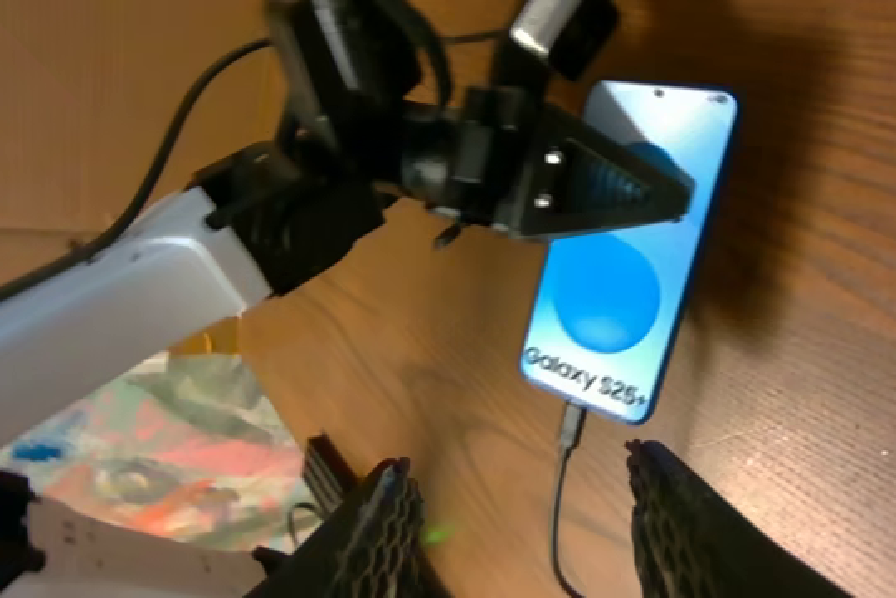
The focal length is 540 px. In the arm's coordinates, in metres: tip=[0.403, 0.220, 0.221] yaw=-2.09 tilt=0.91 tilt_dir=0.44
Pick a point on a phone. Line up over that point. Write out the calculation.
Phone: pixel (609, 304)
Spot straight below the gripper: (856, 388)
Offset right in the image ≈ -0.082 m
Offset up in the image ≈ 0.038 m
Image right, in the arm's axes = (cos(yaw), sin(yaw)) = (cos(-2.09), sin(-2.09)) = (-0.496, -0.868)
Image up, in the arm's axes = (-sin(yaw), cos(yaw)) = (0.868, -0.496)
Move = offset right × image right + offset up × image up = -0.082 × (-0.496, -0.868) + 0.038 × (0.868, -0.496) = (0.074, 0.052) m
Target = tip + move = (0.403, 0.220) + (0.074, 0.052) = (0.477, 0.272) m
Distance to move = √(0.074² + 0.052²) = 0.090 m
Lined up before the move (within 0.02 m)? 0.090 ≥ 0.02, so no
